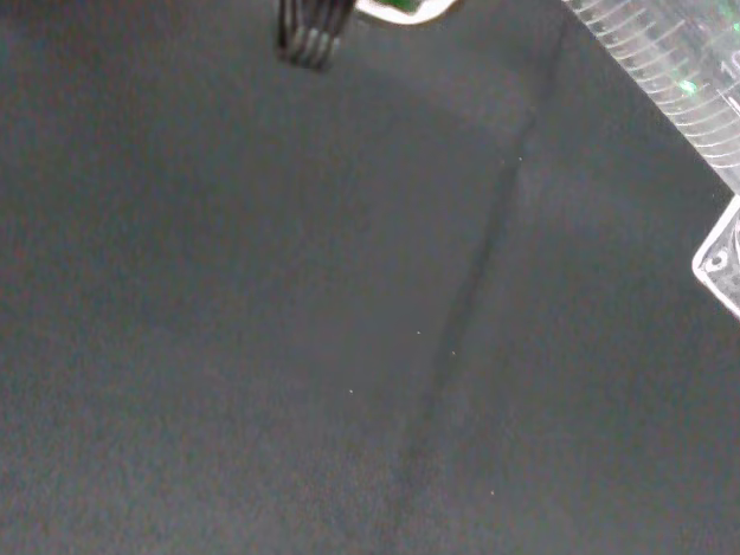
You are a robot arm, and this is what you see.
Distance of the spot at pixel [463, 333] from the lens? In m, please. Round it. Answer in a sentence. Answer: The spot at pixel [463, 333] appears at a camera distance of 0.31 metres.
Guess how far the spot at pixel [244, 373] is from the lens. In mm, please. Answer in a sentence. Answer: The estimated depth of the spot at pixel [244, 373] from the camera is 277 millimetres.
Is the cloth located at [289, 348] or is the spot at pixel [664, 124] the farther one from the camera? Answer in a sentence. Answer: Of the cloth located at [289, 348] and the spot at pixel [664, 124], the camera is farther from the spot at pixel [664, 124].
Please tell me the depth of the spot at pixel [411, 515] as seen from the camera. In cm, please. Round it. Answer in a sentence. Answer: The spot at pixel [411, 515] is at a depth of 30 centimetres.
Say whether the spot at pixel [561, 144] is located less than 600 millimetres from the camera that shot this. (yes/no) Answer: yes
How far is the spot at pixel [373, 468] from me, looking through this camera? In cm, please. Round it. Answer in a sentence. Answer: The camera sees the spot at pixel [373, 468] at a depth of 29 centimetres.
